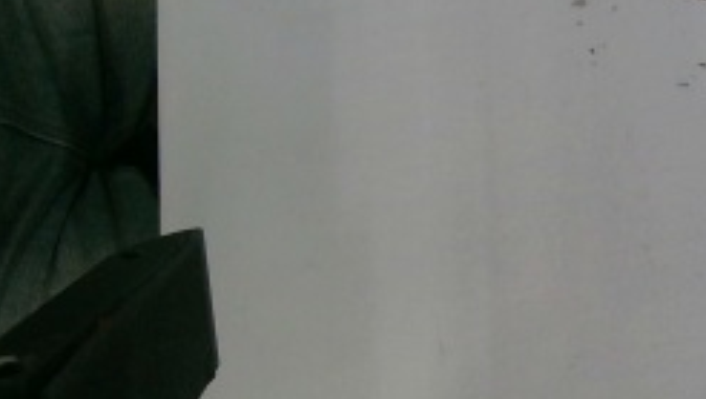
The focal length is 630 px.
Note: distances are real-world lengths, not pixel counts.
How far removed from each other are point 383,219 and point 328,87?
0.062m

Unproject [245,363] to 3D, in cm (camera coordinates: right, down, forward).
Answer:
(-4.2, 6.6, 25.9)

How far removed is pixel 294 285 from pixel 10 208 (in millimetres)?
232

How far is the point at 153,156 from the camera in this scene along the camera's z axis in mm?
492

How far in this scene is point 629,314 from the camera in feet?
0.784

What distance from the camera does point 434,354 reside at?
24.8 cm

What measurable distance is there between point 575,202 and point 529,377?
7.4 cm

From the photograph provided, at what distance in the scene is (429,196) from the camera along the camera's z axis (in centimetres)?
25.9

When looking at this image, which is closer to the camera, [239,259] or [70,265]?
[239,259]

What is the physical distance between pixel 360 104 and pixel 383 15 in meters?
0.041

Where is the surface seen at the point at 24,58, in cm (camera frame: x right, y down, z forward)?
(-20.3, -8.8, 42.5)

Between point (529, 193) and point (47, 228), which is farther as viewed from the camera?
point (47, 228)

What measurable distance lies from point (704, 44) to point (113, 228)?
0.352 m

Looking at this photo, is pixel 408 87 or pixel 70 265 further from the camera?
pixel 70 265

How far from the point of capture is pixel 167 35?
286 mm

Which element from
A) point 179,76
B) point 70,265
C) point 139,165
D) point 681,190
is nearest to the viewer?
point 681,190

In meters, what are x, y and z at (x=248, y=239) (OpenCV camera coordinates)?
(-0.042, 0.017, 0.267)

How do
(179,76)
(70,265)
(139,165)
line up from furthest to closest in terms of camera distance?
(139,165) → (70,265) → (179,76)

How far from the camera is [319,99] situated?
0.892ft

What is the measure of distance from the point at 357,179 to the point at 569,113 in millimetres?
94

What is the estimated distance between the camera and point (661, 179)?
0.245 m

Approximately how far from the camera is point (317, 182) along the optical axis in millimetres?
266

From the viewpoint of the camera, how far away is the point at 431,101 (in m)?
0.265
